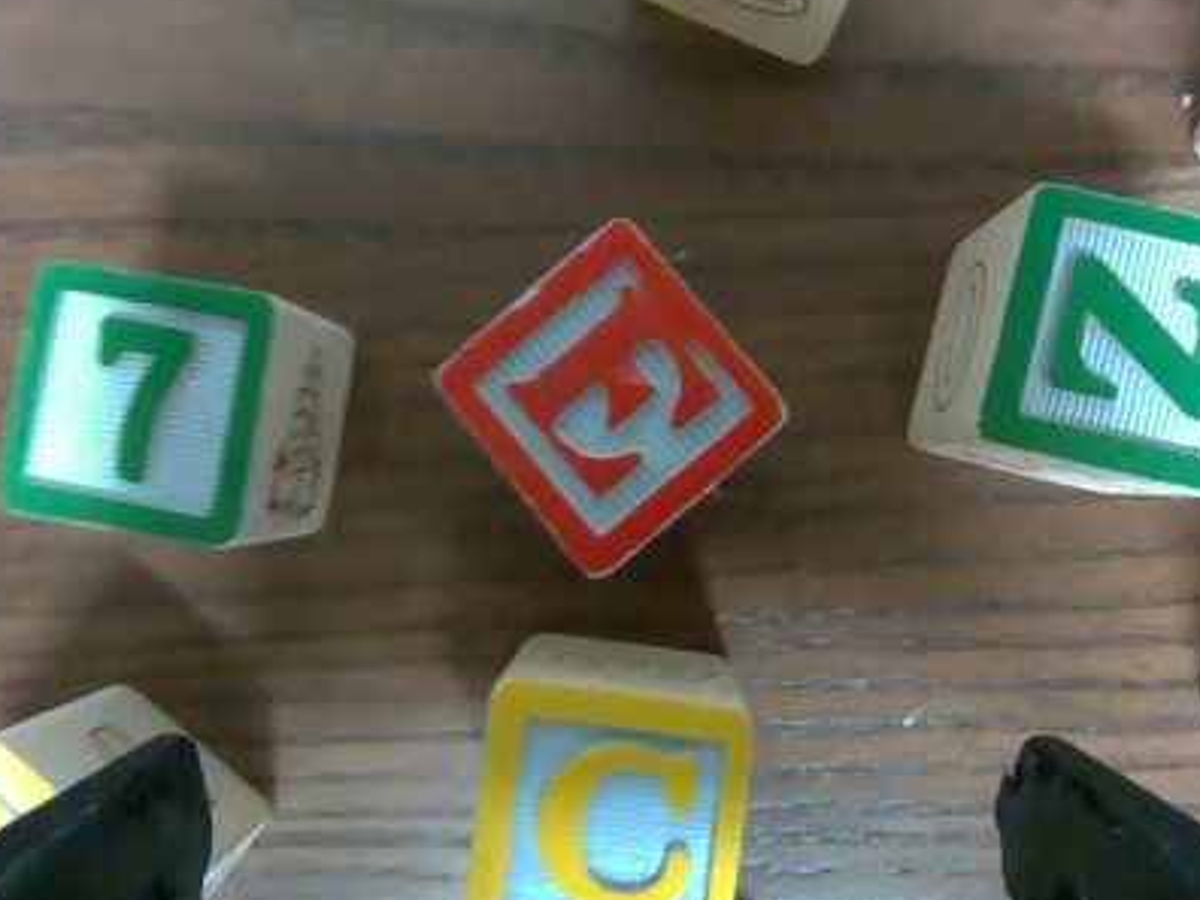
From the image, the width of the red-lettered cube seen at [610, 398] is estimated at 2.9 cm.
